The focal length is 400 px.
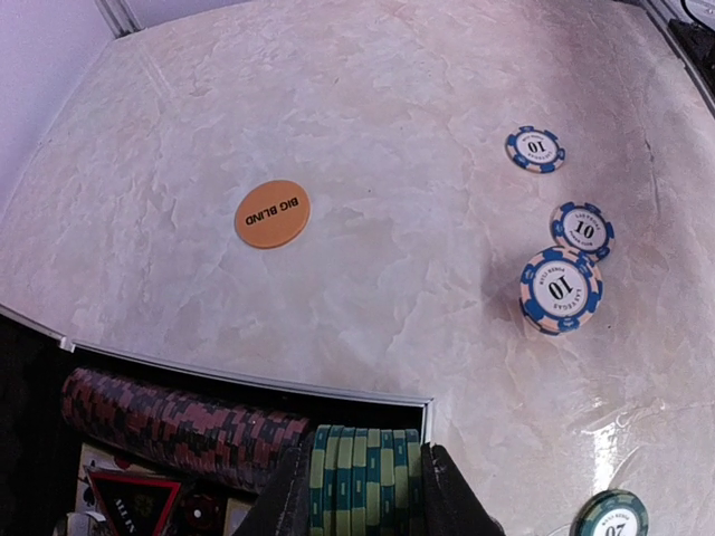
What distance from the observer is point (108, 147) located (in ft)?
1.01

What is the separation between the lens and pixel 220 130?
0.29 m

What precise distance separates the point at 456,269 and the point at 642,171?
158 millimetres

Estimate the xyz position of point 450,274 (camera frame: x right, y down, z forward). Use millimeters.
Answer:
(49, 3, 208)

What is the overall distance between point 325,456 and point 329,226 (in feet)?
0.53

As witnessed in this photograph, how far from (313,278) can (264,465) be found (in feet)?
0.36

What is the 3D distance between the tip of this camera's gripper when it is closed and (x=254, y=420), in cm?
7.3

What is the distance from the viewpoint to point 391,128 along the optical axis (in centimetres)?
25.8

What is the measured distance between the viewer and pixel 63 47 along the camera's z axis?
371 millimetres

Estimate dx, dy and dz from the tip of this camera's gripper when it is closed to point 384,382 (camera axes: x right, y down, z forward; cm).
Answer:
(1.2, 0.5, 9.5)

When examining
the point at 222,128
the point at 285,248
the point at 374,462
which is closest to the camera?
the point at 374,462

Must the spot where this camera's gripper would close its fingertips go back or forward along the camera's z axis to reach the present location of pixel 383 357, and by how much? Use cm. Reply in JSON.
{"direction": "forward", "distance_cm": 10.0}

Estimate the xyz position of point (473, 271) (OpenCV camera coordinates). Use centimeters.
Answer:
(6.1, 0.2, 20.7)

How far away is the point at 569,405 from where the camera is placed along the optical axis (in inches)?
6.64

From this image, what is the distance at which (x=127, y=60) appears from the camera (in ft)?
1.26

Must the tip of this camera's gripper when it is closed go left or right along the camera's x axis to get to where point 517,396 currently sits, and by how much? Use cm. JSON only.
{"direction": "right", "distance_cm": 7.6}

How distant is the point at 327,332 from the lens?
0.20 metres

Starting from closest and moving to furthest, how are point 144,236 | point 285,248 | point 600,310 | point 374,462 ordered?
1. point 374,462
2. point 600,310
3. point 285,248
4. point 144,236

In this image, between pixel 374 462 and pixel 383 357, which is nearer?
pixel 374 462

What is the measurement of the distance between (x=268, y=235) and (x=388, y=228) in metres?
0.07

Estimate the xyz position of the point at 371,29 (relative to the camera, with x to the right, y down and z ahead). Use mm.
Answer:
(12, -220, 318)

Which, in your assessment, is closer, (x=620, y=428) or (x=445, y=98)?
(x=620, y=428)

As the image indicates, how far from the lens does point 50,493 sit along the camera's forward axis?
0.488 feet

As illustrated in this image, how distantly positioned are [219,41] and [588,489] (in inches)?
18.94

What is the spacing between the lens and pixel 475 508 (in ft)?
0.21

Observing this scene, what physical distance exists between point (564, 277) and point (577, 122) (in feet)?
0.47

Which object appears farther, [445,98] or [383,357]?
[445,98]
